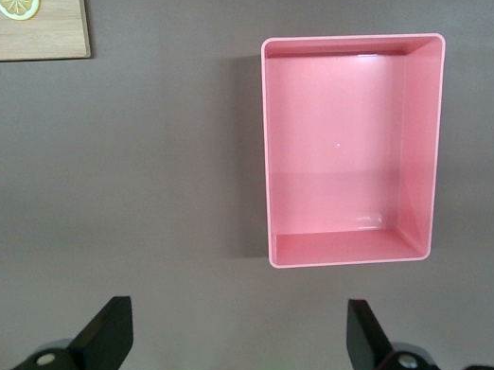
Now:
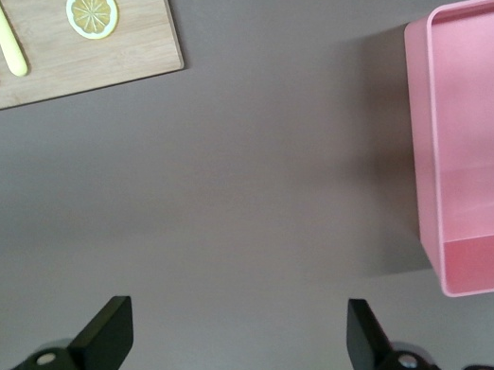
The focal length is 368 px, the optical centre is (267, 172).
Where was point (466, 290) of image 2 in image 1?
[288, 264]
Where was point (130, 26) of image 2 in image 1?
[48, 15]
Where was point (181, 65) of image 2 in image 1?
[87, 54]
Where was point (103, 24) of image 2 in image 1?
[25, 9]
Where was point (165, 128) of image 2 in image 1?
[67, 104]
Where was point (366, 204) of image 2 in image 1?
[229, 193]
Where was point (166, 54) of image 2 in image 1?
[75, 42]
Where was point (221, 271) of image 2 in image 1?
[100, 238]
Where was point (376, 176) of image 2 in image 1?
[238, 170]
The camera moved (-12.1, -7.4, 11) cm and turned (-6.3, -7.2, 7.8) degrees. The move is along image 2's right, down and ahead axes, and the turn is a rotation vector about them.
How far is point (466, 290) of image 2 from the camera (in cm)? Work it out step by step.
Same point in image 1: (288, 264)
Lens distortion: small
Corrected for the turn = (288, 264) rotated by (6.3, 7.2, -7.8) degrees = (344, 216)
Shift in x = 344 - 466 = -122 px
Pixels from centre = 344 - 267 = 77 px
Depth = (focal length * move right - pixels from centre * move ahead) / shift = (368 * (-12.1) - 77 * 11) / (-122) = (-4452.8 - 847) / (-122) = -5299.8 / (-122) = 43.4 cm
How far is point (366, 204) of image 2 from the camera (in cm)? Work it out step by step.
Same point in image 1: (229, 193)
Lens distortion: small
Corrected for the turn = (229, 193) rotated by (6.3, 7.2, -7.8) degrees = (276, 154)
Shift in x = 276 - 366 = -90 px
Pixels from centre = 276 - 267 = 9 px
Depth = (focal length * move right - pixels from centre * move ahead) / shift = (368 * (-12.1) - 9 * 11) / (-90) = (-4452.8 - 99) / (-90) = -4551.8 / (-90) = 50.6 cm
